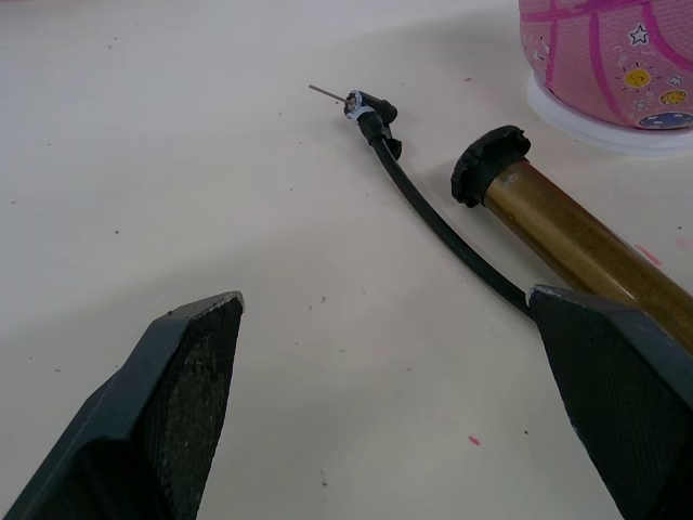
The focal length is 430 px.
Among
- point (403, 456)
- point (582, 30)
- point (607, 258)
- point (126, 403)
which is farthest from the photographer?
point (582, 30)

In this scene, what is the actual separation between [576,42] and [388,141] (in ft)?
0.36

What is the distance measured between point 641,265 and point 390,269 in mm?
98

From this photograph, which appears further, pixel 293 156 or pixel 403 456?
pixel 293 156

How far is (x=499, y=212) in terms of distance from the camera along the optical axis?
7.80 inches

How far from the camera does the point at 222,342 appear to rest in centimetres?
9.0

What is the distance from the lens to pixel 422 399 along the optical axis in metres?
0.15

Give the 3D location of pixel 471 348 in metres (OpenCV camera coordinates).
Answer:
(0.047, 0.032, 0.162)

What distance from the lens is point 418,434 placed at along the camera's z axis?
139 millimetres

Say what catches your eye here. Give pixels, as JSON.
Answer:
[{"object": "needle", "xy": [327, 93]}]

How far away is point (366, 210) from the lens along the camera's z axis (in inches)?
8.17

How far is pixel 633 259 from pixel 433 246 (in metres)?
0.08

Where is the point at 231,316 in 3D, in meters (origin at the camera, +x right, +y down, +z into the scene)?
(-0.026, 0.012, 0.096)

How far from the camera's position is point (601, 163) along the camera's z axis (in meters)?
0.25

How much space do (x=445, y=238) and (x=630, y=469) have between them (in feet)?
0.44

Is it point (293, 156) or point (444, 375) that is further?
point (293, 156)

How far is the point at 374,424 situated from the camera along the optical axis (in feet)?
0.46

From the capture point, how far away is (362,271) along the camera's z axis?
0.18 meters
